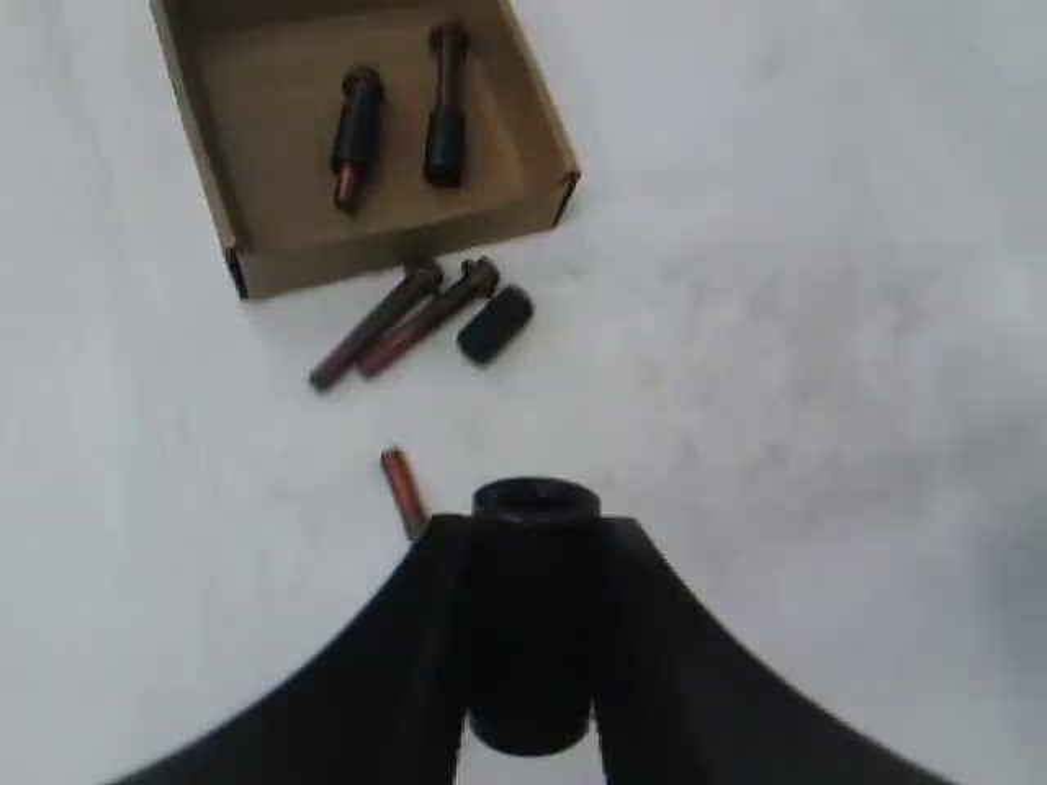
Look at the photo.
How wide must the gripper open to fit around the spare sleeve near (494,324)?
0.7 inches
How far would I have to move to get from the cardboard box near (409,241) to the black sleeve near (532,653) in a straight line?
10.4 inches
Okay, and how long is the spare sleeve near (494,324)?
1.6 inches
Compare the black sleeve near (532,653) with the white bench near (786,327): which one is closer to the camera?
The black sleeve
